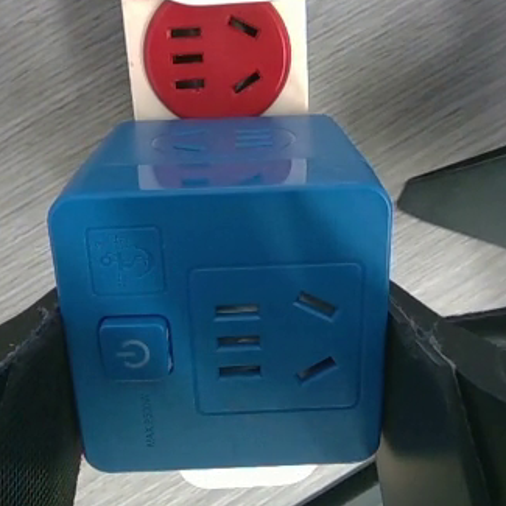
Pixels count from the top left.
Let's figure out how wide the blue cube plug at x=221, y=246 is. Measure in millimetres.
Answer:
58
